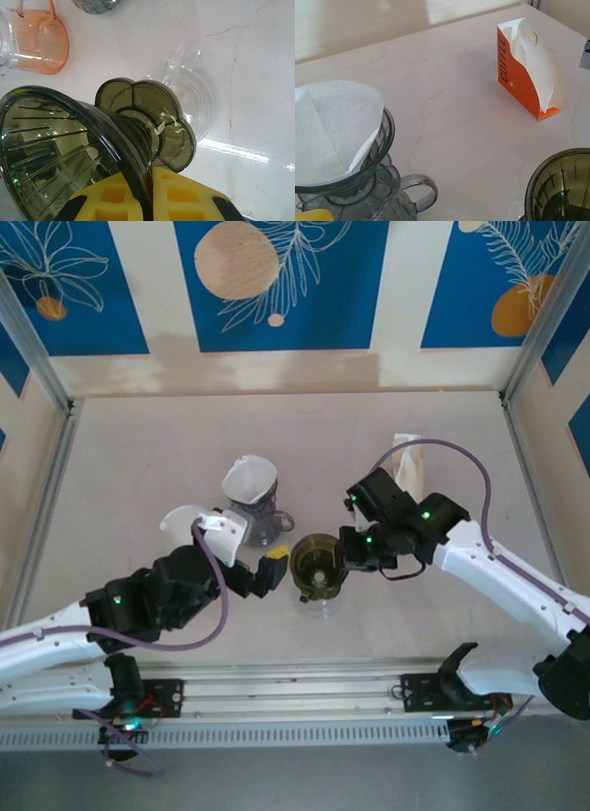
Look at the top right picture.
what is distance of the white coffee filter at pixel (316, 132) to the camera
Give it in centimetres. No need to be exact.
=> It's 27 centimetres away.
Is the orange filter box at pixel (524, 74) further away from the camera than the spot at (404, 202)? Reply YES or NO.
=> YES.
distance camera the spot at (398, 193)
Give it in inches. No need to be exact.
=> 12 inches or so.
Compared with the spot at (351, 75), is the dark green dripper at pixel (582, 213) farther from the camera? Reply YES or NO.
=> NO.
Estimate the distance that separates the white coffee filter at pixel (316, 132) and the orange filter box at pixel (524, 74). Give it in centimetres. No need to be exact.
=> Around 33 centimetres, point to point.
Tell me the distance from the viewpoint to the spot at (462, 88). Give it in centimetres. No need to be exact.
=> About 57 centimetres from the camera.
